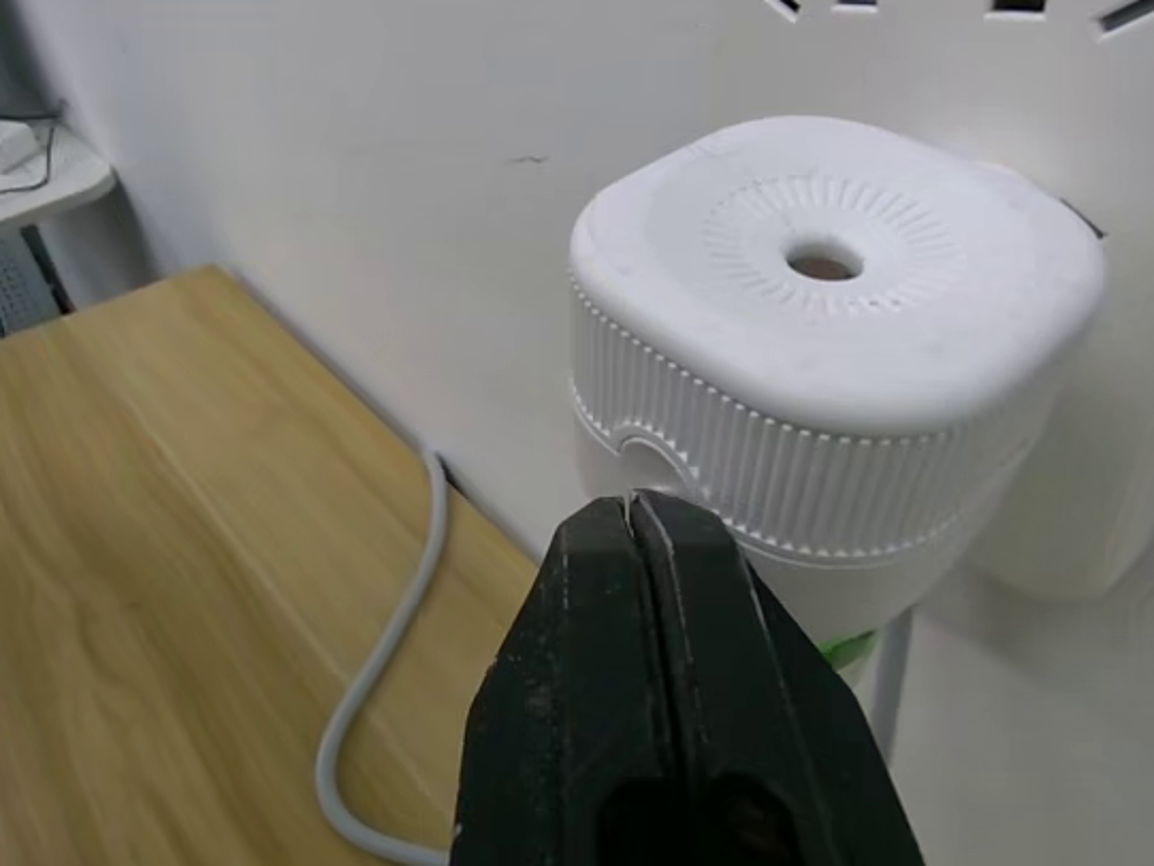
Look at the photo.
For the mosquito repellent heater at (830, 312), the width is 6 cm.
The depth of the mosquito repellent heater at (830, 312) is 9 cm.
